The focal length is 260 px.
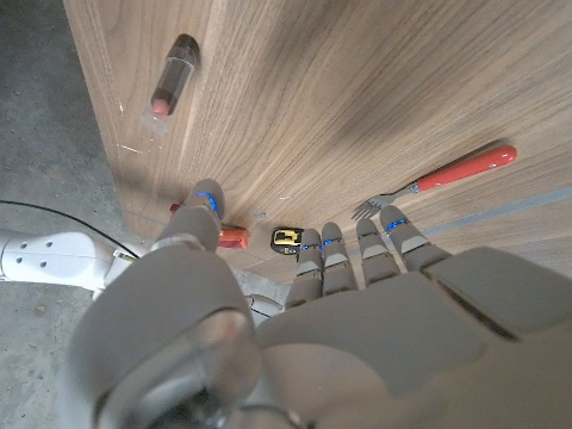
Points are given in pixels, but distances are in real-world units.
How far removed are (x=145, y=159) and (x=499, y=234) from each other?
19.82 inches

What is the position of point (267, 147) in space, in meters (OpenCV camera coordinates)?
(-0.022, -0.071, 0.306)

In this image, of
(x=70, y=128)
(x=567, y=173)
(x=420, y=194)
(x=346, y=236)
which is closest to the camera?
(x=567, y=173)

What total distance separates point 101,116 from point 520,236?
1.814ft

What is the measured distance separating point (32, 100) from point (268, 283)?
0.917m

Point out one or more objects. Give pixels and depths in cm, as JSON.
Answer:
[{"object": "lipstick", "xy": [174, 74], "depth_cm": 18.9}, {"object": "yellow-and-black tape measure", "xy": [283, 240], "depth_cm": 48.6}]

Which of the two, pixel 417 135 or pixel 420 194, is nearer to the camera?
pixel 417 135

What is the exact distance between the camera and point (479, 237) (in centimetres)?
39.3

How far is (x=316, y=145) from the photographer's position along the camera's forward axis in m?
0.289

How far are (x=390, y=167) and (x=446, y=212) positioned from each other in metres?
0.116

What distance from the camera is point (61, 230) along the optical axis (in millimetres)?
715

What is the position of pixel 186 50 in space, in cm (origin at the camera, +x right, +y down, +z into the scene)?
(-7.6, -11.3, 20.0)

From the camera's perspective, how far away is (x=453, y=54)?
0.187m

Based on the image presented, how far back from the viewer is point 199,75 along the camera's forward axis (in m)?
0.237

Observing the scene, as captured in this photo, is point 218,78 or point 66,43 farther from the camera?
point 66,43

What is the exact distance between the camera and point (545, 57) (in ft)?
0.590

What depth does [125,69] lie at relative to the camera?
0.245 meters

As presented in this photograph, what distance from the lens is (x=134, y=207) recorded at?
0.587 metres
